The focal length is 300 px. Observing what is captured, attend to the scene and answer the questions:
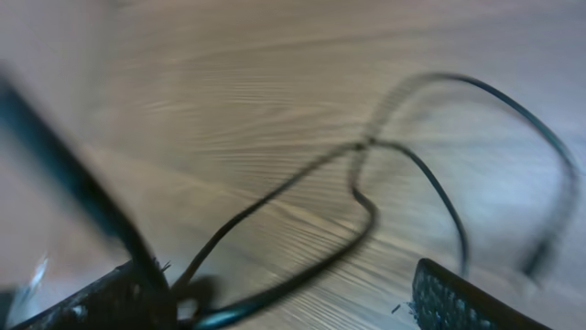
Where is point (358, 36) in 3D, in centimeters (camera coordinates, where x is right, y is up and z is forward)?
(8.0, 15.0, 34.9)

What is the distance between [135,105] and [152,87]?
65 mm

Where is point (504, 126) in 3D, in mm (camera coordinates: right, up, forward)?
(180, 31, 247)

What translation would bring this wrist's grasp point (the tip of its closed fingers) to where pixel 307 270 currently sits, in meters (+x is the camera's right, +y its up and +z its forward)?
(0.019, -0.083, 0.230)

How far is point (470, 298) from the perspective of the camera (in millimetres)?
68

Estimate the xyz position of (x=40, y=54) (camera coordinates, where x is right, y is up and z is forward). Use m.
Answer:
(-0.588, 0.257, 0.693)

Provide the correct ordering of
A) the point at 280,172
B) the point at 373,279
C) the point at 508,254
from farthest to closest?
the point at 280,172, the point at 373,279, the point at 508,254

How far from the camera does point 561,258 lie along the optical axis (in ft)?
0.694

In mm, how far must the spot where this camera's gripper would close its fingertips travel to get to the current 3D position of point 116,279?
48

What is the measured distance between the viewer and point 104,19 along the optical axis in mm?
786

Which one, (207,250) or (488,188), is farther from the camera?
(207,250)

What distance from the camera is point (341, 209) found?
31.6cm

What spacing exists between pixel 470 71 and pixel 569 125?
0.286 ft

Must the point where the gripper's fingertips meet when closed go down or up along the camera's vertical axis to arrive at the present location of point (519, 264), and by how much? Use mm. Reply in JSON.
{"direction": "down", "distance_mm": 42}

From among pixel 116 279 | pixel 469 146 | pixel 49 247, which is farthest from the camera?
pixel 49 247

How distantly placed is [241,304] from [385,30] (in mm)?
366

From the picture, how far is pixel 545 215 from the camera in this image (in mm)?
221

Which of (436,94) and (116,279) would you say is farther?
(436,94)

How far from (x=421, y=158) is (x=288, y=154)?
156mm

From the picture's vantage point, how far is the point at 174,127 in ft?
1.748

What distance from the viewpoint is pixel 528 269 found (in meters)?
0.220

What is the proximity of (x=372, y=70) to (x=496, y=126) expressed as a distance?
0.446 feet

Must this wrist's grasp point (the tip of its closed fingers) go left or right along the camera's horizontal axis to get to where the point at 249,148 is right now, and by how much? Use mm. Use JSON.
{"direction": "left", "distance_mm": 56}

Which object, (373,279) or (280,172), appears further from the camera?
(280,172)

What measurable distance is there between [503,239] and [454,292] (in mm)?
208

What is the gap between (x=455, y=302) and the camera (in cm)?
7.0

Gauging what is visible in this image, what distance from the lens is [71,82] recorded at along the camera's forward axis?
2.466 ft
